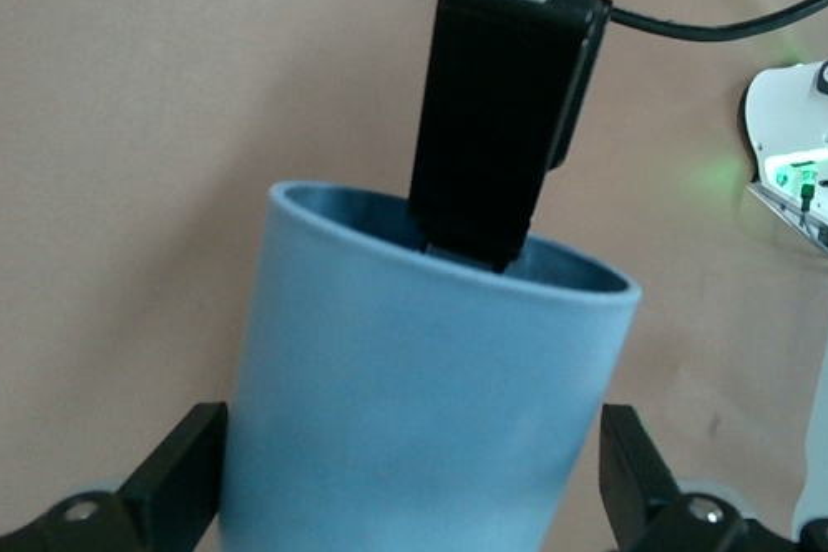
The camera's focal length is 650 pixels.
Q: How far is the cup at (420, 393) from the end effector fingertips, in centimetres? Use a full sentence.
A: The straight-line distance between the gripper tips and the cup at (420, 393) is 5.5 centimetres.
